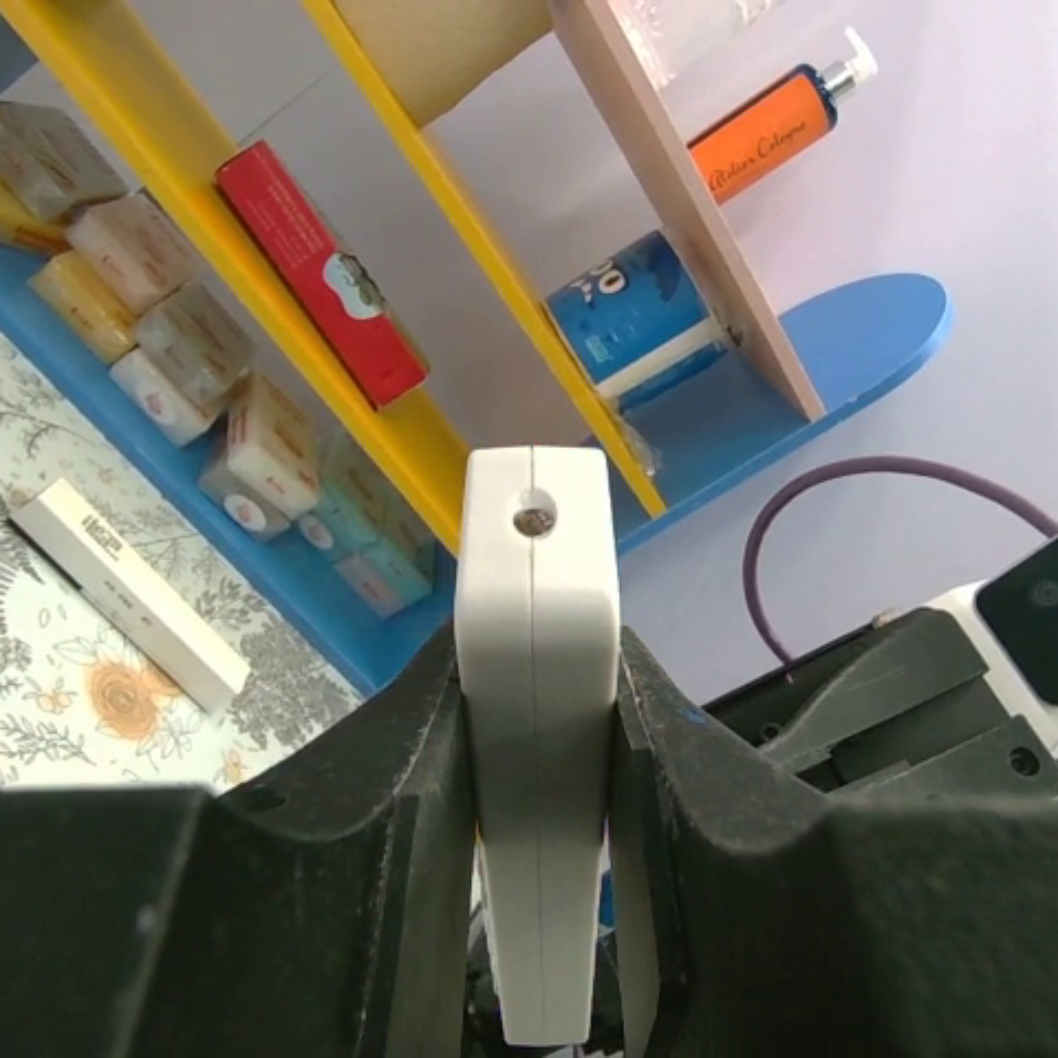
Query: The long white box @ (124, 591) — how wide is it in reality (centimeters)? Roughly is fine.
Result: Approximately 3 centimeters
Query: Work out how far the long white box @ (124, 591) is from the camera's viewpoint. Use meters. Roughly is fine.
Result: Approximately 0.46 meters
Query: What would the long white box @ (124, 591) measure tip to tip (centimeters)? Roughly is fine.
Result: Approximately 15 centimeters
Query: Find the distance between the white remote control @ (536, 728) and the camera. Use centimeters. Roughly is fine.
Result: Approximately 11 centimeters
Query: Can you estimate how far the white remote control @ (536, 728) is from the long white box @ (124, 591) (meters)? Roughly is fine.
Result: Approximately 0.42 meters
